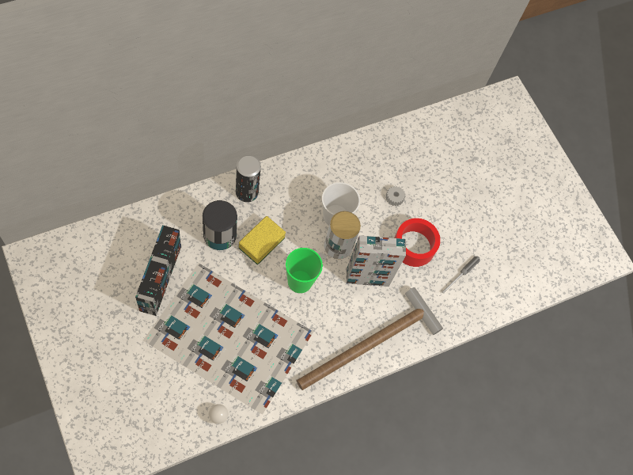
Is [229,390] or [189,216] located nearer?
[229,390]

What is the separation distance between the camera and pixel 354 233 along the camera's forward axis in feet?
5.64

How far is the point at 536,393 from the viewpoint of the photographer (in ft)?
7.96

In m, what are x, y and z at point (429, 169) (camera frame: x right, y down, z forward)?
(0.272, -0.163, 1.944)

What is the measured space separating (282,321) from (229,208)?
26.9cm

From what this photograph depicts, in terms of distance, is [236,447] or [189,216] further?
[236,447]

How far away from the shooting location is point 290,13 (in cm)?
159.3

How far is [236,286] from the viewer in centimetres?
177.2

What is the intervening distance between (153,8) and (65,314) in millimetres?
681

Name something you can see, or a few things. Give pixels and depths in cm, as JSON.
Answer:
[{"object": "hammer", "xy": [376, 339], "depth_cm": 173.1}, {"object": "can", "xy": [219, 225], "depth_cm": 170.6}]

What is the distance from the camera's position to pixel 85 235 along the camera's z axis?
178.2 centimetres

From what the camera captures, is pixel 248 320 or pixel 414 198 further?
pixel 414 198

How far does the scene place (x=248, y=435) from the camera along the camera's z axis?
7.500 ft

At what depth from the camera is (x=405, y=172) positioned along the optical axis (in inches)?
76.14

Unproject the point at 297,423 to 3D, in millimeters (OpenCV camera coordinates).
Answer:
(-53, 533, 2315)

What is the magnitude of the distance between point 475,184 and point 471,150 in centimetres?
9.4

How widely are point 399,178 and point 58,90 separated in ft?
2.66

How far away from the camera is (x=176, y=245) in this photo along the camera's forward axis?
5.659 feet
